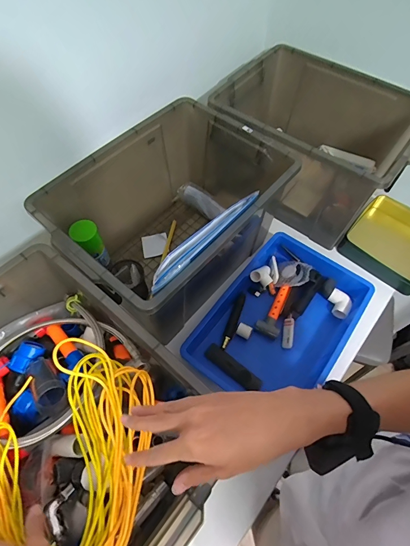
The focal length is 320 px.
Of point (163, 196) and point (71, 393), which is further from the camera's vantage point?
point (163, 196)

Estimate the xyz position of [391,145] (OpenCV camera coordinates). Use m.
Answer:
(0.567, -0.387, 0.971)

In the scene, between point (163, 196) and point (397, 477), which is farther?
point (163, 196)

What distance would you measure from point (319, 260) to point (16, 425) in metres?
0.746

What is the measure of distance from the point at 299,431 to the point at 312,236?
0.750 meters

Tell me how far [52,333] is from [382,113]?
101.6cm

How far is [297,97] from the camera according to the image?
1015mm

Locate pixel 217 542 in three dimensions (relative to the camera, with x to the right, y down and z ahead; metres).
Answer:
(0.024, 0.531, 0.627)

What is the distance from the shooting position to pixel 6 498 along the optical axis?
1.323 feet

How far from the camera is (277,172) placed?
31.43 inches

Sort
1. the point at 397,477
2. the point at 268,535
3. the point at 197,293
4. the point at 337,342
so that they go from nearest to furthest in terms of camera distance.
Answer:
the point at 397,477 < the point at 268,535 < the point at 337,342 < the point at 197,293

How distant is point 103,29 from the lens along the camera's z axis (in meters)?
1.238

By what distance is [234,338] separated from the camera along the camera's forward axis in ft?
2.602

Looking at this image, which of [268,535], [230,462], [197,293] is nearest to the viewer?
[230,462]

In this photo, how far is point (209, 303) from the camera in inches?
36.04

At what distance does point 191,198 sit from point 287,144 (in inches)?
13.19

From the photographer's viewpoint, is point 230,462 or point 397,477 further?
point 397,477

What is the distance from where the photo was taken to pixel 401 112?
86.1cm

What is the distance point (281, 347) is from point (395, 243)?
1.838 ft

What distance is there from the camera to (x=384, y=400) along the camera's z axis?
357 mm

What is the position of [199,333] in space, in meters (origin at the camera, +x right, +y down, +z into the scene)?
(-0.013, 0.146, 0.773)

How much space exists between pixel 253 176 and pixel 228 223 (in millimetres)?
316

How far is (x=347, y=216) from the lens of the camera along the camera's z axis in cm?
91.1
